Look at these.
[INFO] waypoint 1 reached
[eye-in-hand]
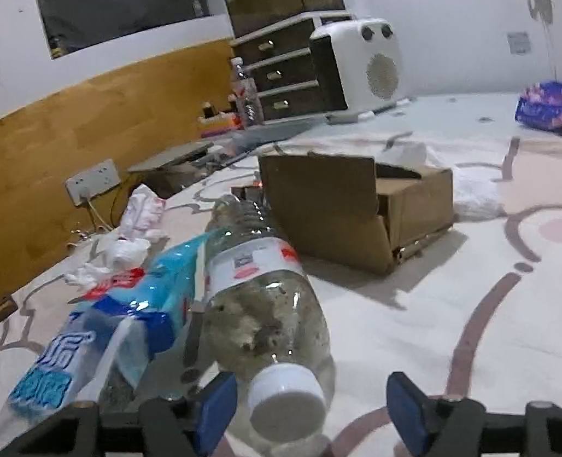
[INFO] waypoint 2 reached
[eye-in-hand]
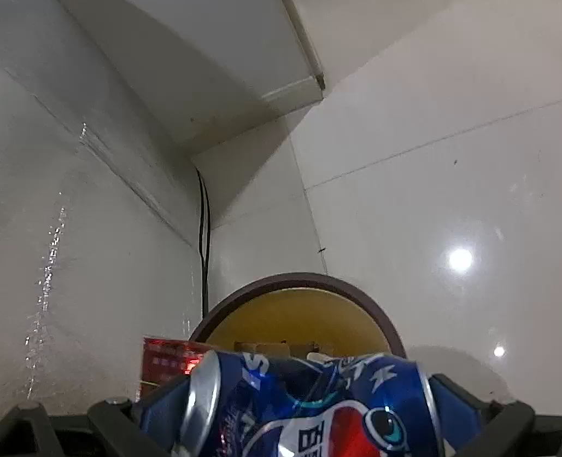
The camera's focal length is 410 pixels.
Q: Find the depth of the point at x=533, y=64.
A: around 84.1 cm
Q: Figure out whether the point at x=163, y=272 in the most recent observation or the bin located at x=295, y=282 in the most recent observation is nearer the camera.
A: the bin located at x=295, y=282 in the most recent observation
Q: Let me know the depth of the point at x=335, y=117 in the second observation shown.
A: around 96.9 cm
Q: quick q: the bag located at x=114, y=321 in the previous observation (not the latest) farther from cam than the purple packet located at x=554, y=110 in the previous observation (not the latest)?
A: nope
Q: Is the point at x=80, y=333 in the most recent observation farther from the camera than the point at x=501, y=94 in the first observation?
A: nope
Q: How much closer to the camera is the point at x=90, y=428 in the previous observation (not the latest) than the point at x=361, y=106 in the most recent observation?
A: 88.8 cm
